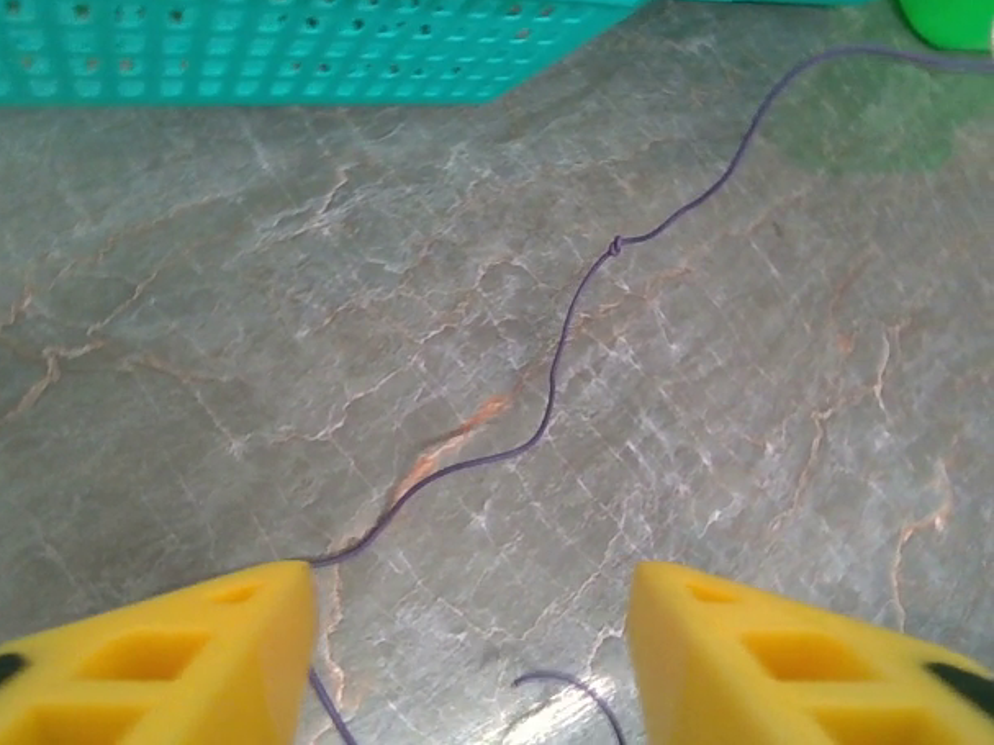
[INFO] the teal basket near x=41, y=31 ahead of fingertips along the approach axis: 0.088 metres
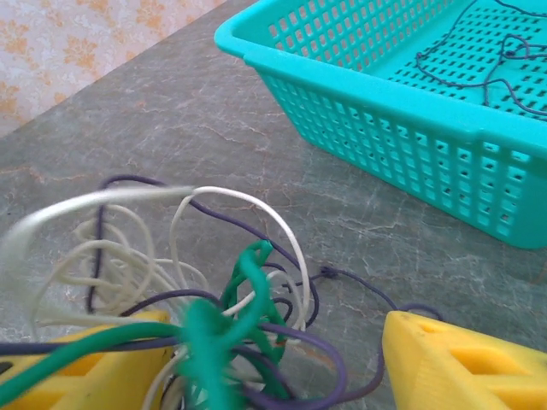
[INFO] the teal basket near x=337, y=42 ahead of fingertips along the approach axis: 0.253 metres
